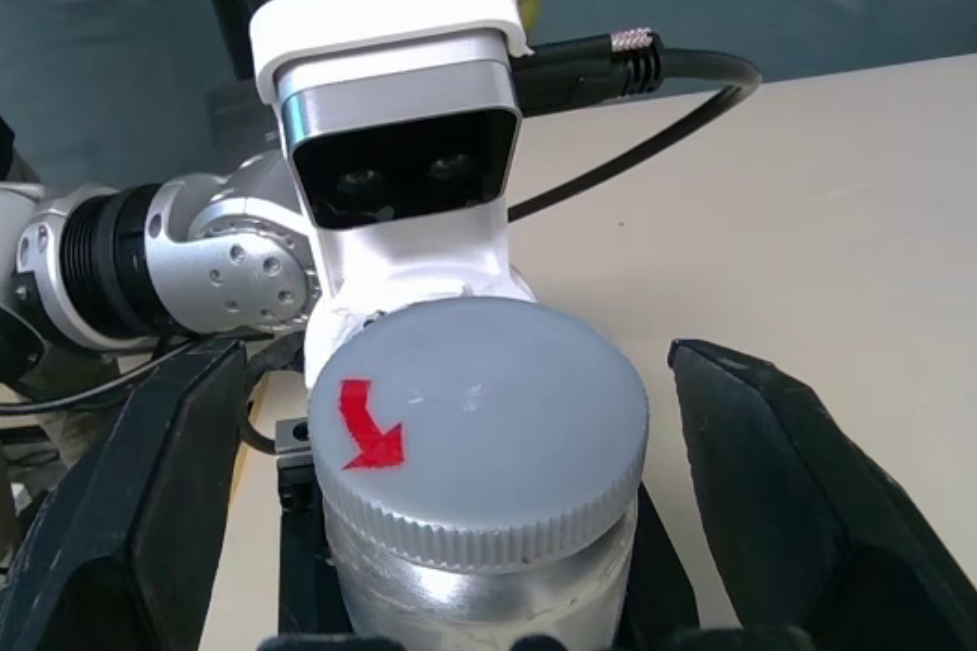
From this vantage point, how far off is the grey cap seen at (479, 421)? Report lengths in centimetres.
10.2 cm.
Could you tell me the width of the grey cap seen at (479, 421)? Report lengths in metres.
0.047 m.
